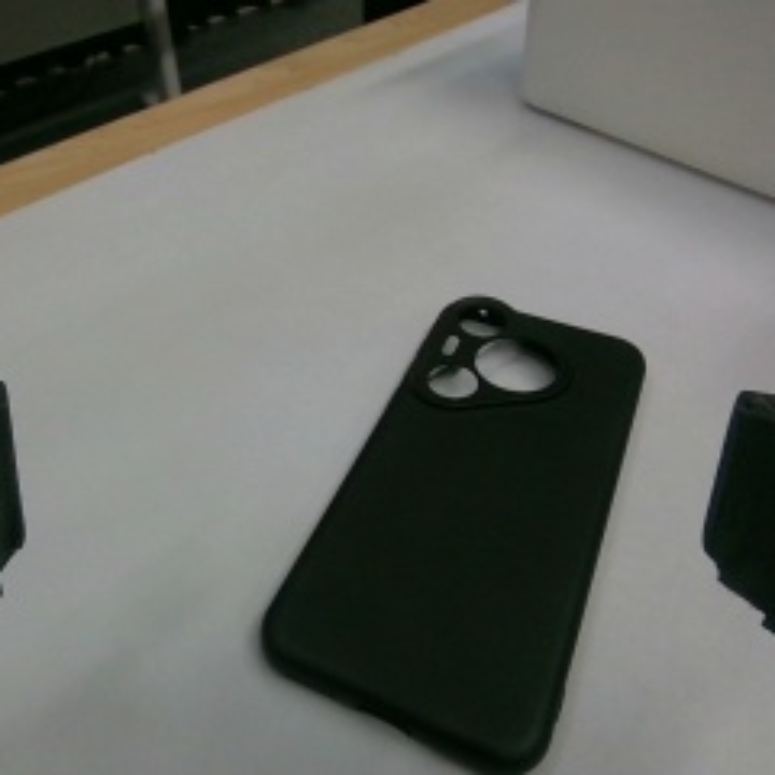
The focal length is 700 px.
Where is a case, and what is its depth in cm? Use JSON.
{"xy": [469, 518], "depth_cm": 20.6}
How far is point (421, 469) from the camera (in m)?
0.219
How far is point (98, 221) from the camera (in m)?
0.351
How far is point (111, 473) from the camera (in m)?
0.238
